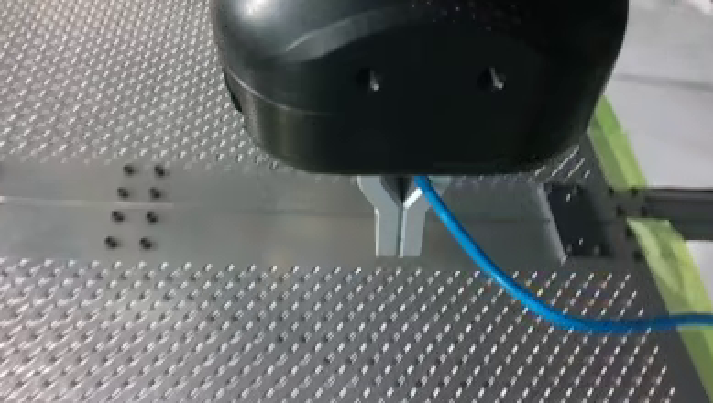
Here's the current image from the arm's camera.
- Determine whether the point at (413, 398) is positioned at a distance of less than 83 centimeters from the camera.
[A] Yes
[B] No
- A
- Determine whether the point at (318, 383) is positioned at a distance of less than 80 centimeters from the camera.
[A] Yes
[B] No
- A
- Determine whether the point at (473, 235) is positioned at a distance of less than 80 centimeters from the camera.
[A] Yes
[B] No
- A
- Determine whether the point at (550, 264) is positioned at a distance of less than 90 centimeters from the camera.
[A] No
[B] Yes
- B
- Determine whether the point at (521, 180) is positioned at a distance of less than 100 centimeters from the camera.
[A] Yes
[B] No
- A
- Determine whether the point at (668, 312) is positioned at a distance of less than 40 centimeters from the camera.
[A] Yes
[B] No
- B
